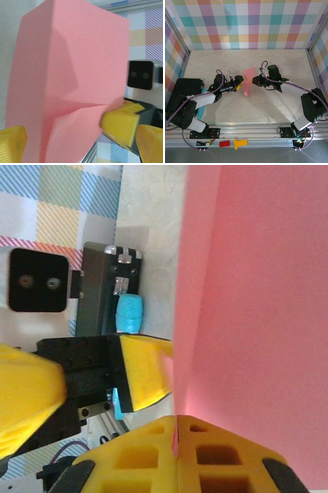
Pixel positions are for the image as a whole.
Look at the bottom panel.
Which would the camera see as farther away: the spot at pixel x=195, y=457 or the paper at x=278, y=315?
paper at x=278, y=315

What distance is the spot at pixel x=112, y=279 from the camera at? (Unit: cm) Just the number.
45.1

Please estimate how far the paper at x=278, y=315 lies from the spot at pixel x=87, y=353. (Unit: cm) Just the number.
15.0

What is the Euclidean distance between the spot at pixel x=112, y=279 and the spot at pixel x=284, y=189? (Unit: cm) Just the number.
30.6

